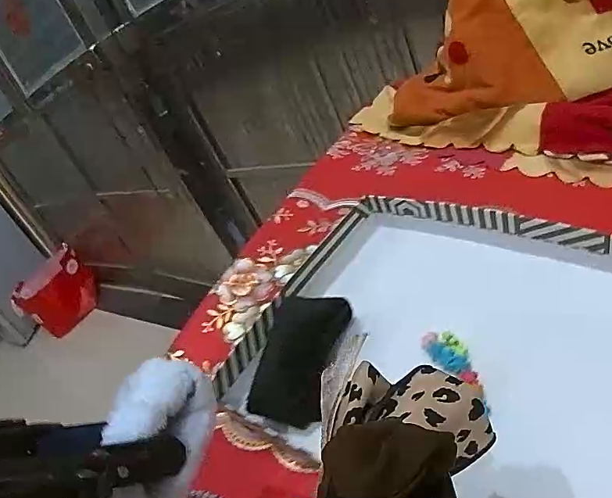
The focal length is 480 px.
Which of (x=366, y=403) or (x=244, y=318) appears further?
(x=244, y=318)

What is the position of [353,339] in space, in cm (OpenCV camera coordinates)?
(3.5, 6.6, 34.6)

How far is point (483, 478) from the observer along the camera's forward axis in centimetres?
23.5

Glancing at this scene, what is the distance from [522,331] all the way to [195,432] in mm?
222

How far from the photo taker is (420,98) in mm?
580

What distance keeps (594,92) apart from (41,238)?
2.727 metres

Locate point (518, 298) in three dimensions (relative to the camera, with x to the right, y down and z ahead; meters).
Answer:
(0.152, 0.031, 0.322)

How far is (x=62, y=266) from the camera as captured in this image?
2.255 metres

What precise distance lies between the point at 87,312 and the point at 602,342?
8.184ft

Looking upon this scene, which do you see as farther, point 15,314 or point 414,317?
point 15,314

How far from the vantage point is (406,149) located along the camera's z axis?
21.77 inches

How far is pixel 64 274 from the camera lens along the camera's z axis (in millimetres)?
2258

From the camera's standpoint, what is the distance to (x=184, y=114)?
48.17 inches

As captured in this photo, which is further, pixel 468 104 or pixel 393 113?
pixel 393 113

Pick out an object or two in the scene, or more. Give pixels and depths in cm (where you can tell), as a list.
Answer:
- black pouch (301, 357): 32.2 cm
- leopard-print bow (414, 428)

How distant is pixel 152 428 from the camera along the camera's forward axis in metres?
0.195

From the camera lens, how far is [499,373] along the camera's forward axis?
11.13 inches

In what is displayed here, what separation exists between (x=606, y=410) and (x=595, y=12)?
17.85 inches
